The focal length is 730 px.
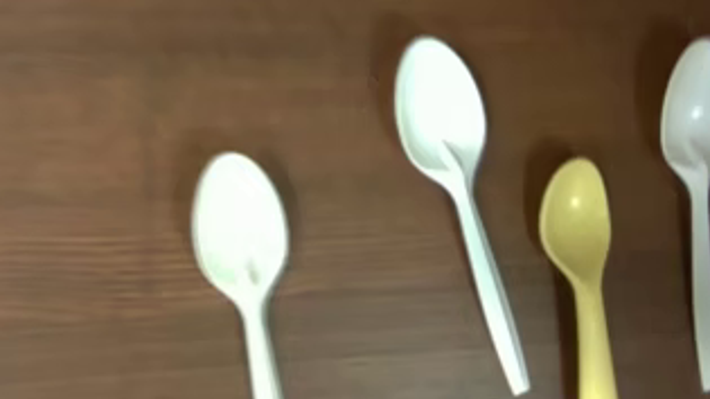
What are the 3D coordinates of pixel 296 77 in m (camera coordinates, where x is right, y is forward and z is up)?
(-0.025, 0.300, 0.050)

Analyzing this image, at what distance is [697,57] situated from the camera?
340mm

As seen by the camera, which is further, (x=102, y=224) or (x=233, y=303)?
(x=233, y=303)

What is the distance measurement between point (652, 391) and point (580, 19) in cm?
17.9

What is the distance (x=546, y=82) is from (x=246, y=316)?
166 mm

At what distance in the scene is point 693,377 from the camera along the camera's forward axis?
38.4 cm

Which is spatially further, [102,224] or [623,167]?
[623,167]

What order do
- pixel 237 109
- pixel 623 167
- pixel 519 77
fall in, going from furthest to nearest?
pixel 623 167
pixel 519 77
pixel 237 109

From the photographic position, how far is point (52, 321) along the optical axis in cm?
28.2

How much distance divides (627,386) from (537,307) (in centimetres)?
6.3

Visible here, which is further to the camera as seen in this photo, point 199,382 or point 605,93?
point 605,93

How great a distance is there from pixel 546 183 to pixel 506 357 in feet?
0.263

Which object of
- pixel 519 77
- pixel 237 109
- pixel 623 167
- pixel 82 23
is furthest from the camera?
pixel 623 167

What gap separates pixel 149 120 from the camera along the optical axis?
283mm

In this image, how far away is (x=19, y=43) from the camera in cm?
26.3

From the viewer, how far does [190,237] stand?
295 mm

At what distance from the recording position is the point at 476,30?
1.059 feet

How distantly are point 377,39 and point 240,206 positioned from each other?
0.091 metres

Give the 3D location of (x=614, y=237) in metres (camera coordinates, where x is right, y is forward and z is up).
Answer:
(0.116, 0.358, -0.017)

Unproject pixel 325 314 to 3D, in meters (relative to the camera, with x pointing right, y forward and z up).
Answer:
(-0.014, 0.319, -0.049)

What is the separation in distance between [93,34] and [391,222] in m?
0.147

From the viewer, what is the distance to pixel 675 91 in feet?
1.125

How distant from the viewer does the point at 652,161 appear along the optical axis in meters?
0.359
